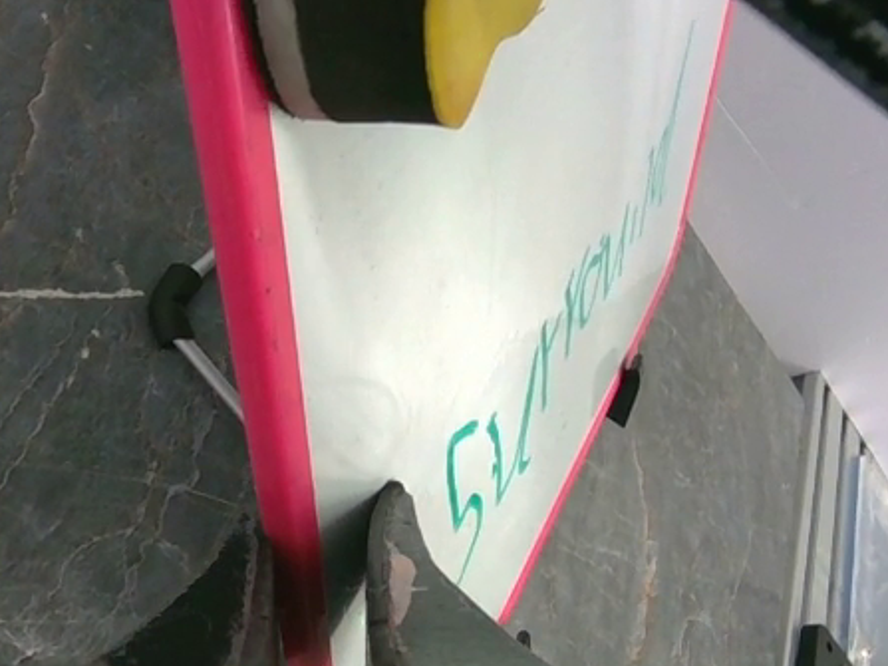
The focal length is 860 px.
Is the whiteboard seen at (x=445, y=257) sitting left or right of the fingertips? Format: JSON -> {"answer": "right"}
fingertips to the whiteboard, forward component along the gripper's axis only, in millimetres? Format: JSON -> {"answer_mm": 26}
